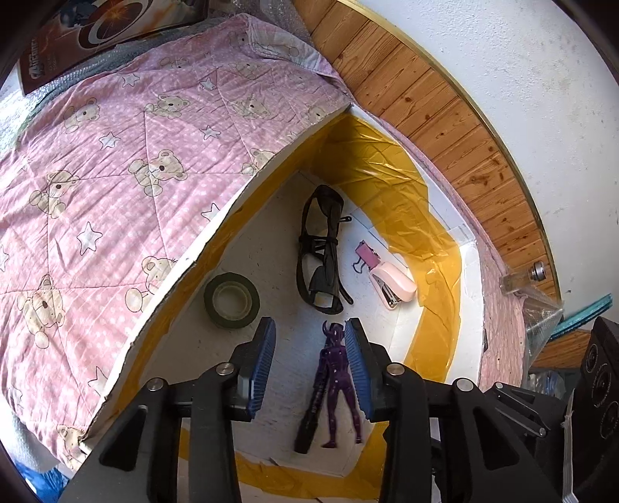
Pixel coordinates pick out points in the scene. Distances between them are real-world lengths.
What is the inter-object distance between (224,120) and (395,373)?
0.330 m

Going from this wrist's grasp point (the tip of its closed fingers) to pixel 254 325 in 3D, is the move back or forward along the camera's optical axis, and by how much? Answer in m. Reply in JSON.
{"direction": "forward", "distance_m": 0.067}

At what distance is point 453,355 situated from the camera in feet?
0.615

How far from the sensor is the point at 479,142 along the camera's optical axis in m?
0.434

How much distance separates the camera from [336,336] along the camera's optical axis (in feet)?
0.757

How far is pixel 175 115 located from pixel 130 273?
8.33 inches

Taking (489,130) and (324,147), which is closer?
(324,147)

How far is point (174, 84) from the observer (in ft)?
0.762

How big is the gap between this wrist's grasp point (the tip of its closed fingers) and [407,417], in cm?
8.2

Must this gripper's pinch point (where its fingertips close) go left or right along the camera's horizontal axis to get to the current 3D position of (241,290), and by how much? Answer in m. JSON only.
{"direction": "left", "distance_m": 0.058}

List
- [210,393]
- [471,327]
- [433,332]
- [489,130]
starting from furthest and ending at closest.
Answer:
[489,130], [433,332], [471,327], [210,393]

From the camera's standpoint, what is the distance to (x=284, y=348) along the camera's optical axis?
20.4 centimetres

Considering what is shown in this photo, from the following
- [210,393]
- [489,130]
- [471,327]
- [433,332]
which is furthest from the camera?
[489,130]

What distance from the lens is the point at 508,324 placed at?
569mm

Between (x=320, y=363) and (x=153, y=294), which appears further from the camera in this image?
(x=320, y=363)

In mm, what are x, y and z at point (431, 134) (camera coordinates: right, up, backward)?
(312, 327, -486)

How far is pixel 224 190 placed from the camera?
0.229m

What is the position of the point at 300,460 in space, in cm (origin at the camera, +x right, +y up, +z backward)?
(-0.8, -18.7, -16.7)

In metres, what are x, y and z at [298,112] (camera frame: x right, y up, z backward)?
(-0.019, 0.254, -0.346)

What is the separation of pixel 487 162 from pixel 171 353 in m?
0.741

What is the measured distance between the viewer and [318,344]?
22.3cm

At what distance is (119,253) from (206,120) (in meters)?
0.201

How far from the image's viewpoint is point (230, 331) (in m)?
0.185

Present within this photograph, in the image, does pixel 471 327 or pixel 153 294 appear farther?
pixel 471 327

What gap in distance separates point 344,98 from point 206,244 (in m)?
0.542

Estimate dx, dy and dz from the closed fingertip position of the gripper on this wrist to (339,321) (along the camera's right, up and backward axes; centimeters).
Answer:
(3.2, -2.7, -11.4)

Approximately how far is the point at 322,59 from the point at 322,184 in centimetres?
41.4
